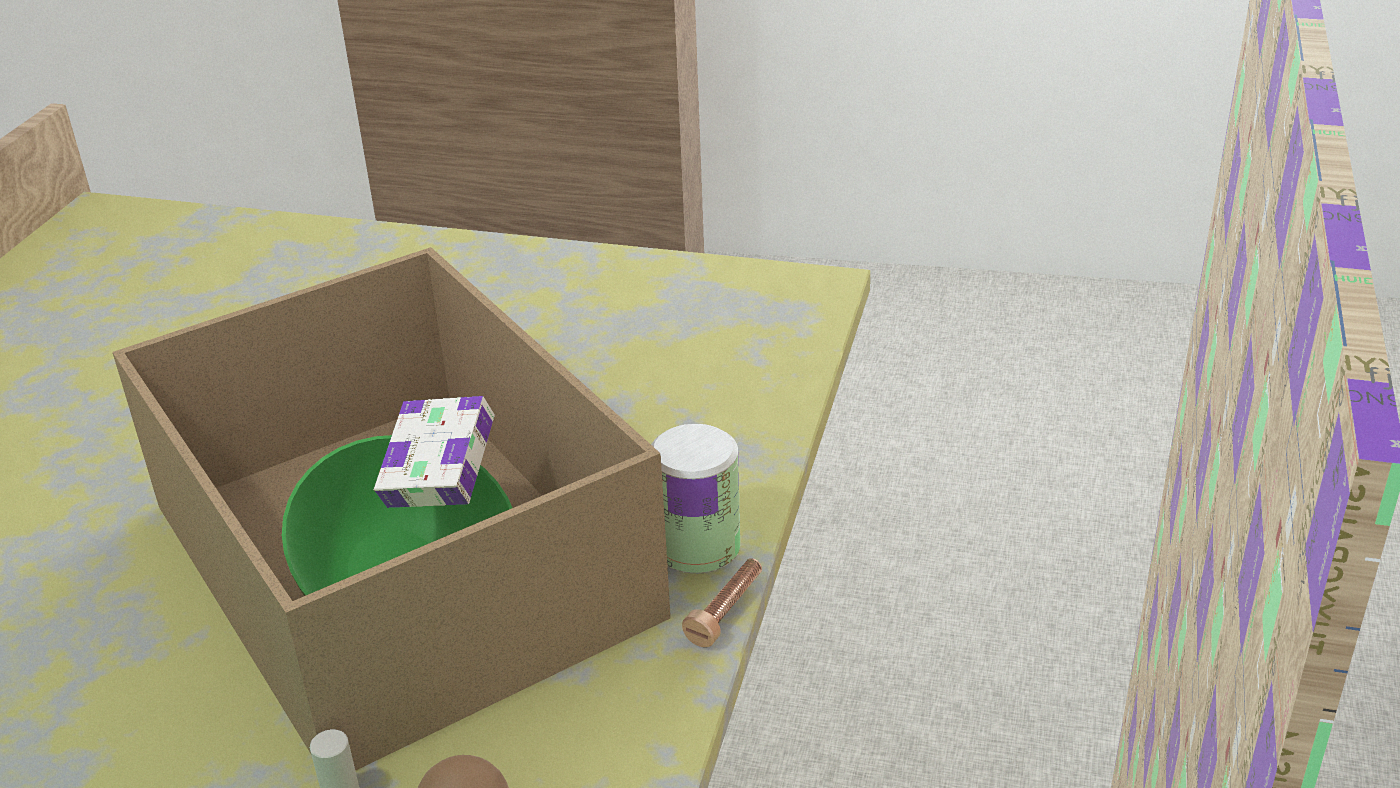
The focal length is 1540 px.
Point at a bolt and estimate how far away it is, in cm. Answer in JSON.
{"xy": [708, 619], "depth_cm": 121.9}
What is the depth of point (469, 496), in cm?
123.0
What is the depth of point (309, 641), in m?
1.057
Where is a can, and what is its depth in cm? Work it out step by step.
Position in the image: (700, 497)
Opposite edges: (691, 424), (711, 571)
Size in the image = √((711 − 691)² + (571 − 424)²) = 148 px
Real size ≈ 12.5 cm
Depth = focal length × real size ÷ size in the image = 1540 × 12.5 ÷ 148 = 130.1 cm
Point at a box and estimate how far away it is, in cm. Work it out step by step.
Position in the image: (435, 452)
Opposite edges: (418, 505), (449, 398)
Size in the image = √((449 − 418)² + (505 − 398)²) = 111 px
Real size ≈ 9.5 cm
Depth = focal length × real size ÷ size in the image = 1540 × 9.5 ÷ 111 = 131.8 cm
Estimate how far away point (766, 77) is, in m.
3.390
